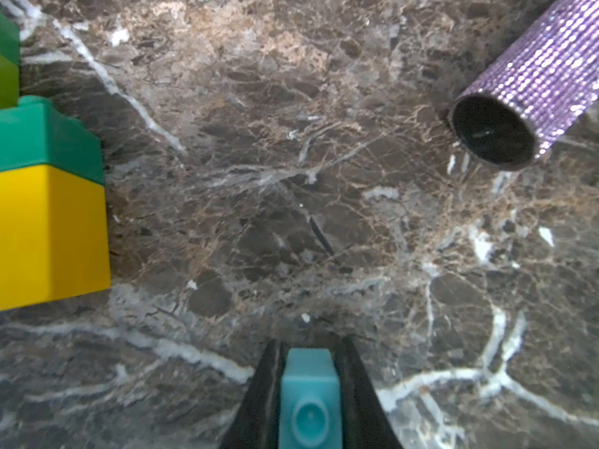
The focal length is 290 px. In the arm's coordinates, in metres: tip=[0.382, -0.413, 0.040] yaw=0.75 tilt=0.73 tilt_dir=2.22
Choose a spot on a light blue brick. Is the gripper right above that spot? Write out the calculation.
Light blue brick: pixel (309, 403)
Spot straight below the gripper: (304, 351)
Error right in the image ≈ -0.001 m
Error up in the image ≈ -0.006 m
Image right, in the arm's axes = (cos(yaw), sin(yaw)) = (cos(0.75), sin(0.75)) = (0.732, 0.682)
Image up, in the arm's axes = (-sin(yaw), cos(yaw)) = (-0.682, 0.732)
Move = error right × image right + error up × image up = -0.001 × (0.732, 0.682) + (-0.006) × (-0.682, 0.732) = (0.003, -0.005) m
Goal = tip + move = (0.382, -0.413) + (0.003, -0.005) = (0.385, -0.418) m
Distance to move = √(0.003² + (-0.005)²) = 0.006 m
Lined up (within 0.02 m)? 0.006 < 0.02, so yes
